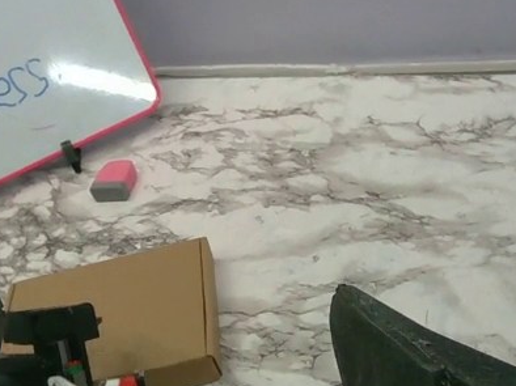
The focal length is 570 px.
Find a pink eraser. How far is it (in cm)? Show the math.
Location: (113, 186)
Opposite edges: (93, 180), (135, 180)
Span in pixels = 135 - 93 = 42 px
Real span ≈ 4.9 cm
Depth = focal length · real span / span in pixels = 570 · 4.9 / 42 = 66.5 cm
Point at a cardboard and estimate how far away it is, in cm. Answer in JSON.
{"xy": [147, 288], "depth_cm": 50.1}
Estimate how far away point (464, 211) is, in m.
0.49
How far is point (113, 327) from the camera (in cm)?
48.2
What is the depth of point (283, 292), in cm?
49.3
